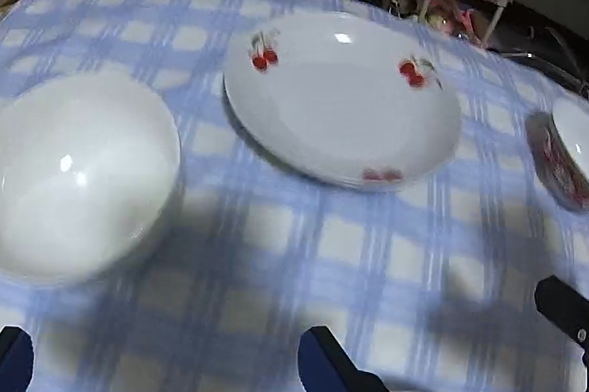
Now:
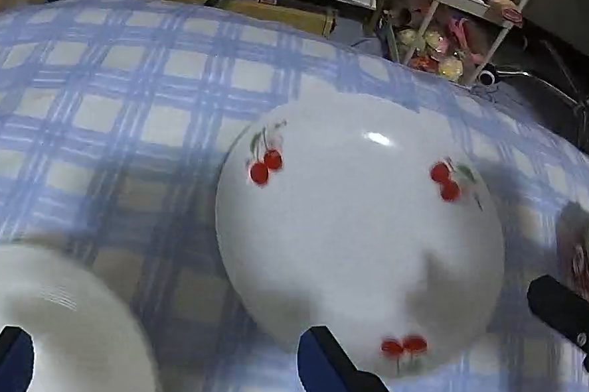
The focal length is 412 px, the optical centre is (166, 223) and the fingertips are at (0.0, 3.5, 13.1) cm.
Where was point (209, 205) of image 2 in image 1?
[222, 84]
